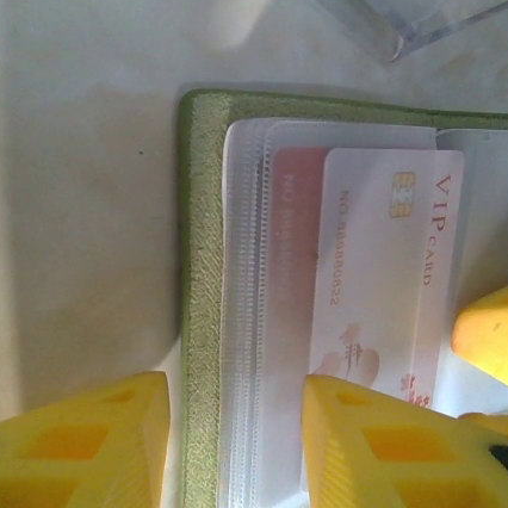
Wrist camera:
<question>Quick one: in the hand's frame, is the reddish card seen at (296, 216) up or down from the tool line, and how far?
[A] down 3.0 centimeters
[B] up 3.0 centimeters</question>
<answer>[B]</answer>
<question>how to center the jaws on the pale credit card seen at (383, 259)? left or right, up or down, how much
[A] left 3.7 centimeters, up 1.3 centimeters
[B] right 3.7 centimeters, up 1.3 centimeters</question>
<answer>[B]</answer>
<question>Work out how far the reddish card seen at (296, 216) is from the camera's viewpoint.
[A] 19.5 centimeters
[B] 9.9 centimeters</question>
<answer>[B]</answer>
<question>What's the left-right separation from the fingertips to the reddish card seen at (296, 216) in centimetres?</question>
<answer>Right 1.3 centimeters.</answer>
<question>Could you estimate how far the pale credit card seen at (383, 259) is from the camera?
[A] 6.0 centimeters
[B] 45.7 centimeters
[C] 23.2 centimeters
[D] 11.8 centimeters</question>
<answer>[D]</answer>
